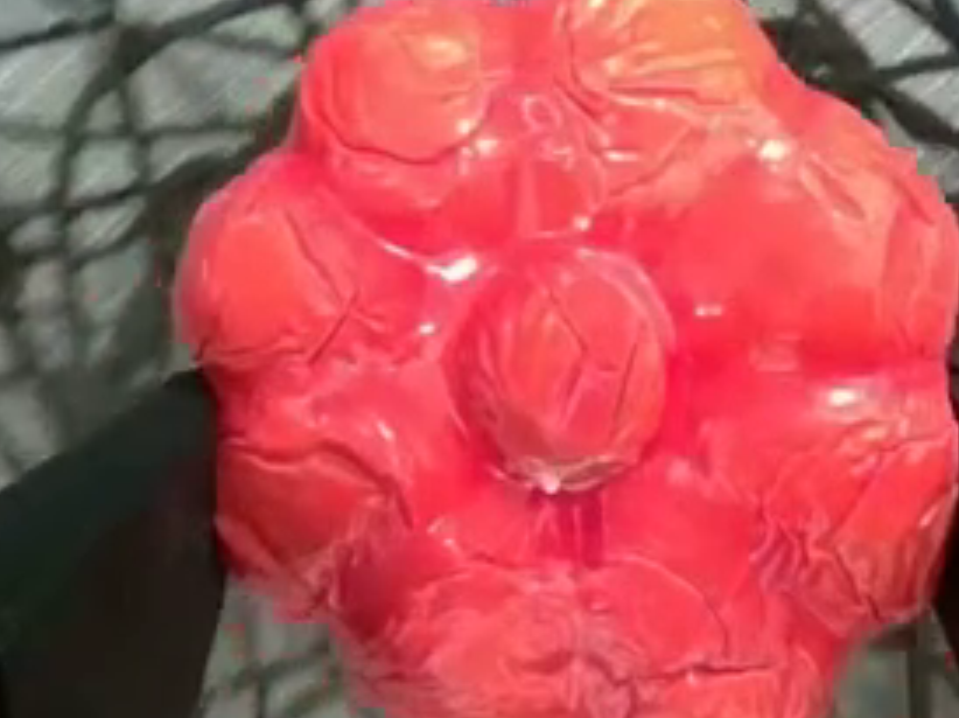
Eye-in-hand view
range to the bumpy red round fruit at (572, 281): 8.6 centimetres
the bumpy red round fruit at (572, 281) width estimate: 6.1 centimetres
